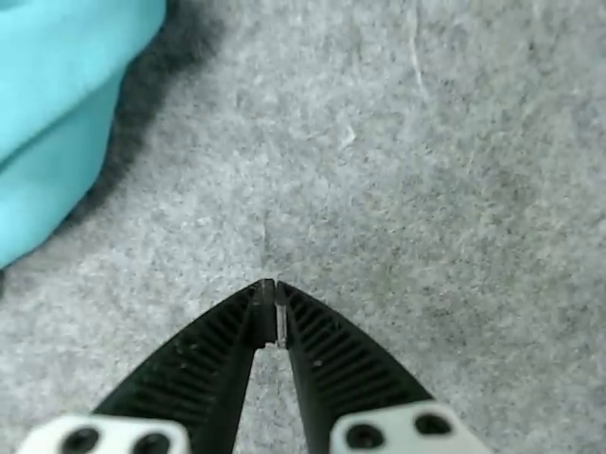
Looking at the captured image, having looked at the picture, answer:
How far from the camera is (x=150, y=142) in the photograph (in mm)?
125

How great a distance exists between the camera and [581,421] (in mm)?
140

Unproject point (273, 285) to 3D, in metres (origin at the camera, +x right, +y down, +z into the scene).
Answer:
(-0.006, 0.018, 0.127)

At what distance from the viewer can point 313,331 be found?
0.104 m

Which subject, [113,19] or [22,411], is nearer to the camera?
[113,19]

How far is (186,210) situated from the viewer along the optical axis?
0.129 metres

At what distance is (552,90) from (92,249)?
0.143 m

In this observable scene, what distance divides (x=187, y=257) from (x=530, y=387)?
11.6 centimetres

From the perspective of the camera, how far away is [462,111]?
0.125 metres

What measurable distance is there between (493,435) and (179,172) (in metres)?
0.130

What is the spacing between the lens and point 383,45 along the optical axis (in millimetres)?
122

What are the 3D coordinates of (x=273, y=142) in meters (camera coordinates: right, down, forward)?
(-0.006, -0.023, 0.126)

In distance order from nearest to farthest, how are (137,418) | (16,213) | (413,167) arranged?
(137,418), (16,213), (413,167)

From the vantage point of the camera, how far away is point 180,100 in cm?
12.3

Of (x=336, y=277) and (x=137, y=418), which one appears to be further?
(x=336, y=277)

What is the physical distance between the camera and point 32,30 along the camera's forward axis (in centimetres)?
8.0

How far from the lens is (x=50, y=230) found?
114 millimetres

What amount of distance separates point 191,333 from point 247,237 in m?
0.037

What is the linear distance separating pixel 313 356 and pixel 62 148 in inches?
2.94

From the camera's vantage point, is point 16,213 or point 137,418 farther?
point 16,213

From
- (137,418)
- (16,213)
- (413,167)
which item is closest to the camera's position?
(137,418)

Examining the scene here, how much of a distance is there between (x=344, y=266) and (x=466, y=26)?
0.251 ft

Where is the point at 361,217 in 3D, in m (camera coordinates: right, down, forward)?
(0.020, -0.002, 0.129)
